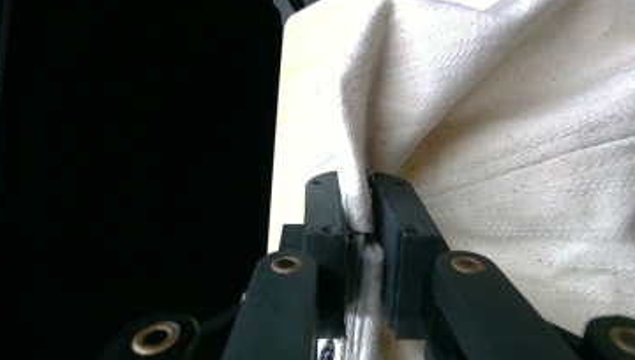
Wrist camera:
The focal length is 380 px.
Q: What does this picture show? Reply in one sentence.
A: A black robotic gripper is pinching a fold of off-white fabric over a pale surface, with a dark area on the left.
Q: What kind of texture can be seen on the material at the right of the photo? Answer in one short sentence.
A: It has a coarse woven texture with small specks.
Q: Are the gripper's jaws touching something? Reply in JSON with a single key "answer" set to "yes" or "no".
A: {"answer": "yes"}
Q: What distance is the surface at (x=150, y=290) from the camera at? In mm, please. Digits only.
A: 1161
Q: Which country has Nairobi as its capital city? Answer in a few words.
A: Kenya
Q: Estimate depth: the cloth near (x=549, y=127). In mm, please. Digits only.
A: 167
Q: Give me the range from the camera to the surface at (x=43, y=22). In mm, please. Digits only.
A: 1035
